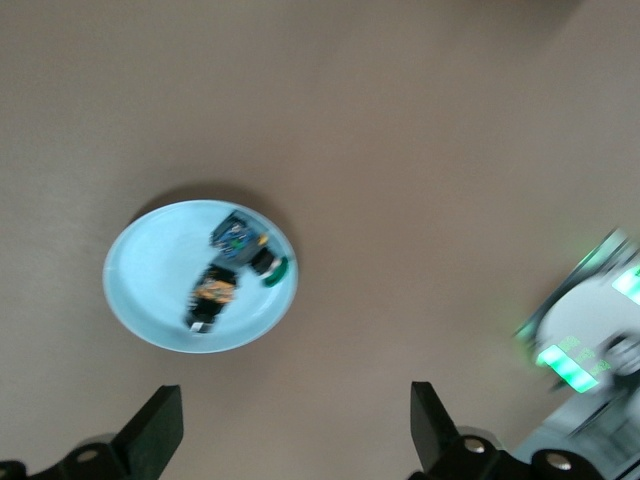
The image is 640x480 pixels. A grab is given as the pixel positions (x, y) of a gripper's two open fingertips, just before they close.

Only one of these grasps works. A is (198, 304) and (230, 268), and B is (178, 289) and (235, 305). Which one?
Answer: B

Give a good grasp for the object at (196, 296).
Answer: [[183, 286], [232, 304]]

